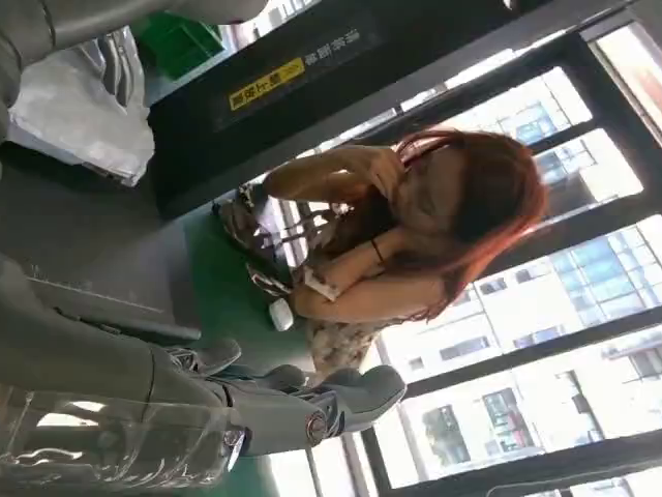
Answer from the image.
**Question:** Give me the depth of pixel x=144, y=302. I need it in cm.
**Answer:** 41.8 cm.

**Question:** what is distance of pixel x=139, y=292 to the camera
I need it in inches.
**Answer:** 16.5 in.

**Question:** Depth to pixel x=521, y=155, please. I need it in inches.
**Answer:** 27.7 in.

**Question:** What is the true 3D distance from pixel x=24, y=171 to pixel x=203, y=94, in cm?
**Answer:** 24.5 cm.

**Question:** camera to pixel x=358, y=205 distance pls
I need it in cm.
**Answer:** 87.7 cm.

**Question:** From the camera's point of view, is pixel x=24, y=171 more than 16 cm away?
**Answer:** Yep.

